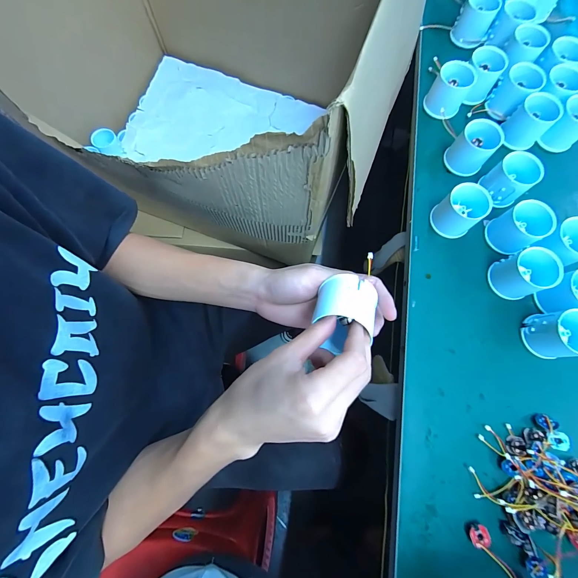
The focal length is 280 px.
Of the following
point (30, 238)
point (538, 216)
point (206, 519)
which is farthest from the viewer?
point (206, 519)

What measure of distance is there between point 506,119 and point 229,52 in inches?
24.29

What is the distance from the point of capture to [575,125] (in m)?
0.392

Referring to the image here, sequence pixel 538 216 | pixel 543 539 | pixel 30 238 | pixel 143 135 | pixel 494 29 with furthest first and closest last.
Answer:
pixel 143 135
pixel 494 29
pixel 538 216
pixel 543 539
pixel 30 238

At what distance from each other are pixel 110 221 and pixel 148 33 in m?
0.654

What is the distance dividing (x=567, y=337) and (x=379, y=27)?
0.401 metres

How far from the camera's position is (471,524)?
0.999ft

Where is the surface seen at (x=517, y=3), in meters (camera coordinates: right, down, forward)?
(0.357, -0.447, 0.442)

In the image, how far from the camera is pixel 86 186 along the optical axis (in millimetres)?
280

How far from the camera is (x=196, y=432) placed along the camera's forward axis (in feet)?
0.752

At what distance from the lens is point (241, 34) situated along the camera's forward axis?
2.090ft

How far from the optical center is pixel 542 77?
0.403m

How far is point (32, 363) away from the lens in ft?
0.659

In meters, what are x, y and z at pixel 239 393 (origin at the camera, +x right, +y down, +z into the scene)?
(-0.037, 0.079, 0.213)

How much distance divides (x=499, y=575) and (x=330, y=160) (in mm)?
466

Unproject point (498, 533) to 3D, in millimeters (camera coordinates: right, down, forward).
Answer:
(226, 264, 305)

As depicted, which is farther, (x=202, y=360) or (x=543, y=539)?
(x=202, y=360)

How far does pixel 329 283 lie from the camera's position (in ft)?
0.851

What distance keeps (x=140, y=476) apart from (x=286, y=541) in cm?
80.7

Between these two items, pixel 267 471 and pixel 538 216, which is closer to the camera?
pixel 538 216

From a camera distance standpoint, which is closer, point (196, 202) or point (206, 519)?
point (196, 202)

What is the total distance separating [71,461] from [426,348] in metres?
0.380

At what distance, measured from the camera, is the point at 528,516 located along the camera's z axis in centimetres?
29.1
